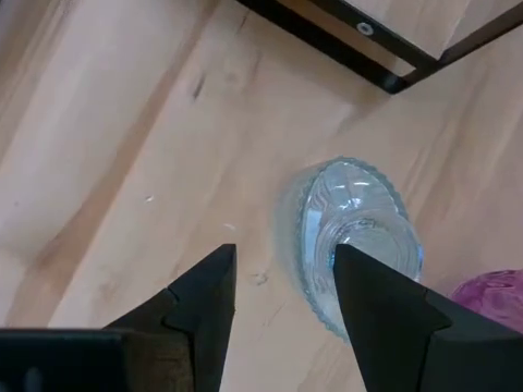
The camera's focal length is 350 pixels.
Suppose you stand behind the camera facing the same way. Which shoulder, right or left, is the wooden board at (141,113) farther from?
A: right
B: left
A

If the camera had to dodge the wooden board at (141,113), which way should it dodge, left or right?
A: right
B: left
A

